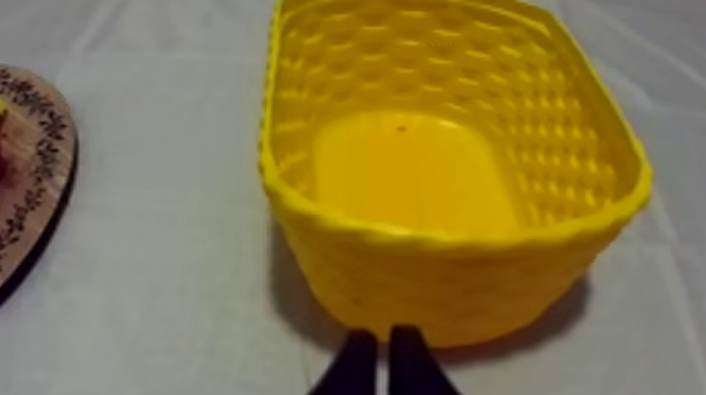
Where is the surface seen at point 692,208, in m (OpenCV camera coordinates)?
(0.245, 0.007, 0.381)

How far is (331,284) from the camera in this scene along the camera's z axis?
25.5 cm

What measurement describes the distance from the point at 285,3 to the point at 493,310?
20.5cm

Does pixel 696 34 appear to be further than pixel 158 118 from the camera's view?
Yes

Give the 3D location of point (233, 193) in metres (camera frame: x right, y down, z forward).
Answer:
(-0.074, -0.002, 0.364)

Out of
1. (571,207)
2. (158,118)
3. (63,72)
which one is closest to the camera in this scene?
(571,207)

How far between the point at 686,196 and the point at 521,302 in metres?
0.22

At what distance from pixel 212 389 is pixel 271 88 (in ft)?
0.48

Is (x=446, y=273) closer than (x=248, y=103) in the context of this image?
Yes

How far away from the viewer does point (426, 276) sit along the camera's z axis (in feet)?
0.74

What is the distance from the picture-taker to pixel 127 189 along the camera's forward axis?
0.36 metres

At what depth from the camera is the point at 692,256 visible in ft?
1.15

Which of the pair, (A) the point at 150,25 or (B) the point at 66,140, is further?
(A) the point at 150,25

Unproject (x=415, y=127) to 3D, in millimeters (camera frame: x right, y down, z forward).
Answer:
(43, -48, 411)

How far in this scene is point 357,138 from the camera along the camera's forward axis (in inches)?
15.67

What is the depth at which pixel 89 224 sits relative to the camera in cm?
33.8

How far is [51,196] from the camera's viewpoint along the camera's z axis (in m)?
0.34

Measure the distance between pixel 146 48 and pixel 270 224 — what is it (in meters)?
0.23

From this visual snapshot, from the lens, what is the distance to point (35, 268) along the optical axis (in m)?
0.31

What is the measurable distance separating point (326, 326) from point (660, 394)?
185 mm

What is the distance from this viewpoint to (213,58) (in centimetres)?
46.7

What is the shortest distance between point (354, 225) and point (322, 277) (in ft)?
0.17

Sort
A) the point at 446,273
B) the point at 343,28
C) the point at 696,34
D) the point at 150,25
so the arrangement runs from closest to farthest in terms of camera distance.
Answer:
1. the point at 446,273
2. the point at 343,28
3. the point at 150,25
4. the point at 696,34
